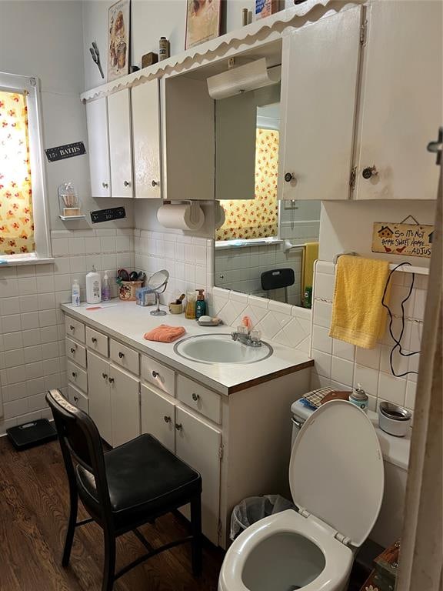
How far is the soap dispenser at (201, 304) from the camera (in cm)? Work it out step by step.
Endpoints: (198, 289), (198, 320)
Real span ≈ 18.1 cm
Apparent span = 320 − 289 = 31 px
Focal length ≈ 430 px
Distance from the camera = focal length × real span / apparent span = 430 × 18.1 / 31 = 251.1 cm
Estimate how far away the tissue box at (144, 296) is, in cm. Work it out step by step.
Endpoints: (135, 296), (155, 296)
Real span ≈ 13.4 cm
Apparent span = 155 − 135 = 20 px
Distance from the camera = focal length × real span / apparent span = 430 × 13.4 / 20 = 288.1 cm
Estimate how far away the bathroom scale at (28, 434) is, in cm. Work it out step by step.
Endpoints: (8, 441), (54, 427)
Real span ≈ 31.8 cm
Apparent span = √((54 − 8)² + (441 − 427)²) = 48 px
Distance from the camera = focal length × real span / apparent span = 430 × 31.8 / 48 = 284.9 cm
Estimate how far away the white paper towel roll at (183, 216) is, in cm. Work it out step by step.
Endpoints: (157, 218), (204, 215)
Real span ≈ 27.5 cm
Apparent span = √((204 − 157)² + (218 − 215)²) = 47 px
Distance from the camera = focal length × real span / apparent span = 430 × 27.5 / 47 = 251.6 cm
